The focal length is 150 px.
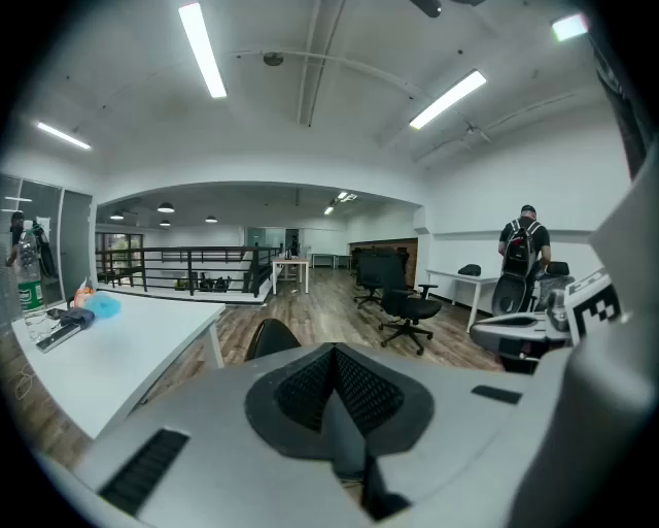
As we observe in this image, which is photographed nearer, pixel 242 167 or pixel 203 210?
pixel 242 167

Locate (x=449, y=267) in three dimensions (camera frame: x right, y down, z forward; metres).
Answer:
(2.533, 0.044, 2.902)

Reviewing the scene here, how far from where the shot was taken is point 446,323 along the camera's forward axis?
78.03 inches

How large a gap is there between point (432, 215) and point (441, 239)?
0.610 metres

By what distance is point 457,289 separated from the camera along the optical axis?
2.692 metres

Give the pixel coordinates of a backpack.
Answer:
[527,246]

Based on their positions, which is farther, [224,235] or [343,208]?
[343,208]

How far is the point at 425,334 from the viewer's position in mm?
1730

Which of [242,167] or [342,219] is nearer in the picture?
[242,167]

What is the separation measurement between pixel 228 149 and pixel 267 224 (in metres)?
3.035

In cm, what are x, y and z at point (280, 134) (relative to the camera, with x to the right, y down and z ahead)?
(-97.5, -247.6, 234.5)

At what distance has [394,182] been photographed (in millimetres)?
2975

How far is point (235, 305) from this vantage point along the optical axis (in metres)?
2.389

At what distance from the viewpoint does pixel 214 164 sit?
2154 mm

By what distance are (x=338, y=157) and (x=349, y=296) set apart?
113.23 inches

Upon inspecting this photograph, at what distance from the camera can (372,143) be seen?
9.088 feet

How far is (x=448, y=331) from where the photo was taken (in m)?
1.744

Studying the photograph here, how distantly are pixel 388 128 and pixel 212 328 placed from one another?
385.8cm
